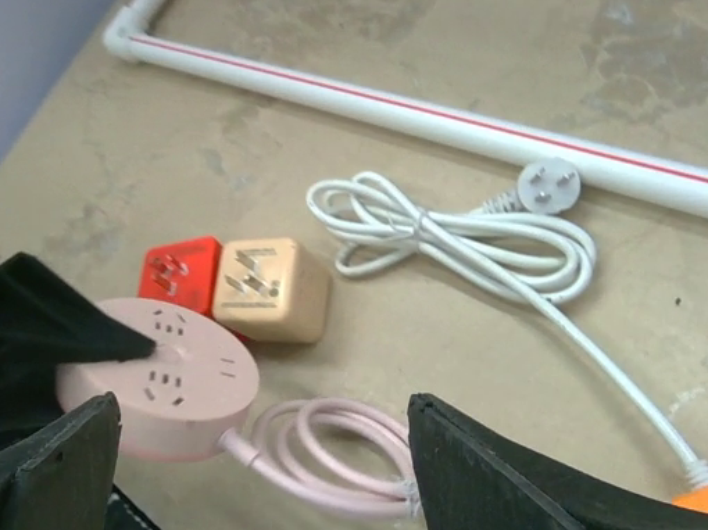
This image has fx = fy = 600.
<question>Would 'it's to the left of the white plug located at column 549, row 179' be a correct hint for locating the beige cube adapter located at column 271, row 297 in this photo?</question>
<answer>yes</answer>
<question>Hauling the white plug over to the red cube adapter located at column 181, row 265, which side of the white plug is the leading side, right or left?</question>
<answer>left</answer>
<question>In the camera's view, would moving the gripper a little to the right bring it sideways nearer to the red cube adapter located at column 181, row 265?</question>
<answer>no</answer>
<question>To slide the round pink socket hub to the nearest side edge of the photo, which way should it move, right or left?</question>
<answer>left</answer>
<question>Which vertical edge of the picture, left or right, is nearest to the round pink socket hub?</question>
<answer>left</answer>
